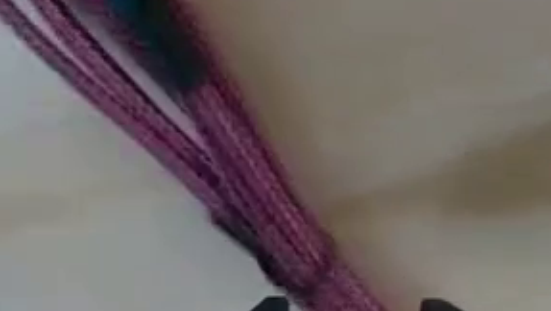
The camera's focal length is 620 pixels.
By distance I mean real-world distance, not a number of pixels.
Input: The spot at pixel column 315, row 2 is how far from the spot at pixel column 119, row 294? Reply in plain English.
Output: Straight-line distance, the spot at pixel column 119, row 294 to the spot at pixel column 315, row 2: 3.4 inches.
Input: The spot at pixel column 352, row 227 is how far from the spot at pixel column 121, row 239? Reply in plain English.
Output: Straight-line distance, the spot at pixel column 121, row 239 to the spot at pixel column 352, row 227: 2.1 inches.
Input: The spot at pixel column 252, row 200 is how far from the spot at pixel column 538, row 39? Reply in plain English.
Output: Straight-line distance, the spot at pixel column 538, row 39 to the spot at pixel column 252, row 200: 2.2 inches.
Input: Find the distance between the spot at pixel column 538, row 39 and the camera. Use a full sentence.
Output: The estimated depth of the spot at pixel column 538, row 39 from the camera is 4.0 inches.
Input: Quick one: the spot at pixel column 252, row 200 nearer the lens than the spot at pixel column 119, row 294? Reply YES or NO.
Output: YES
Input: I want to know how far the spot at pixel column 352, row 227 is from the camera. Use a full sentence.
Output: Relative to the camera, the spot at pixel column 352, row 227 sits at a depth of 4.9 inches.
